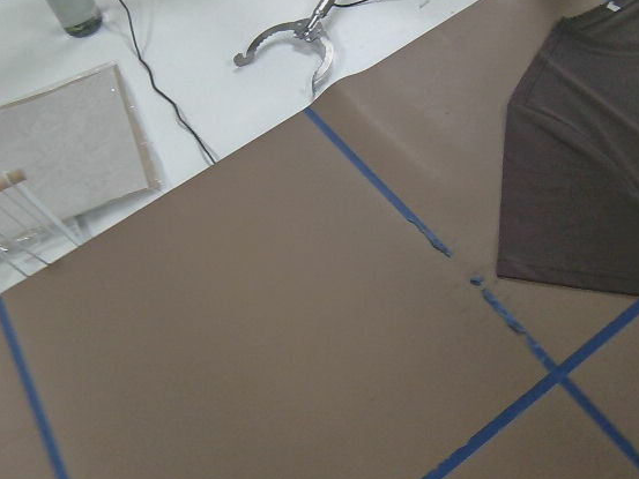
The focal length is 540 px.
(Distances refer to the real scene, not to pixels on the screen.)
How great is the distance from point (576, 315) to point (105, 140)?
65.8 centimetres

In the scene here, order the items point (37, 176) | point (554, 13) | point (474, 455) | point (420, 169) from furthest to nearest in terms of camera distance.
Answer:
point (37, 176), point (554, 13), point (420, 169), point (474, 455)

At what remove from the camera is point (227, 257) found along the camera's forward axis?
1.851ft

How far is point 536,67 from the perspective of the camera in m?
0.643

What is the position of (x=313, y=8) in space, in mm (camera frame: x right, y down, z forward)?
(-10, -381, 885)

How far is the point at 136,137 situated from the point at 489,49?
49.9 cm

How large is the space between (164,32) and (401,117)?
1.606 ft

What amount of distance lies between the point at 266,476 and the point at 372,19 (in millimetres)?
700

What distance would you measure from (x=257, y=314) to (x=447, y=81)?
0.360 meters

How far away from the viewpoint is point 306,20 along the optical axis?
0.842 m

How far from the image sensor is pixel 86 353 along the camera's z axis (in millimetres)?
532

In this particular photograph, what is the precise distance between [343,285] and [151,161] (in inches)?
14.86

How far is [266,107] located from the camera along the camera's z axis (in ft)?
2.605

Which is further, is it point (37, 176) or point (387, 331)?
point (37, 176)

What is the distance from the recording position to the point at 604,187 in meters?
0.558

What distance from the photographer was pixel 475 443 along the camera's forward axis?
0.457 m

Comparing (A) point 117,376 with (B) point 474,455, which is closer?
(B) point 474,455

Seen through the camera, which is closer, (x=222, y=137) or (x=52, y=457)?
(x=52, y=457)

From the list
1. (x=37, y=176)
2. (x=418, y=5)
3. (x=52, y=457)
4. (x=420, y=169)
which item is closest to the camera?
(x=52, y=457)

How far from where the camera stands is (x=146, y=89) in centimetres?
83.8

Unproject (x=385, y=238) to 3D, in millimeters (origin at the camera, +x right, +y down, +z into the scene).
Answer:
(68, -1, 556)

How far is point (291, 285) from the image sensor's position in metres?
0.542

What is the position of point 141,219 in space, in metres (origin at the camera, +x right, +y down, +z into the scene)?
(-0.199, -0.022, 0.599)
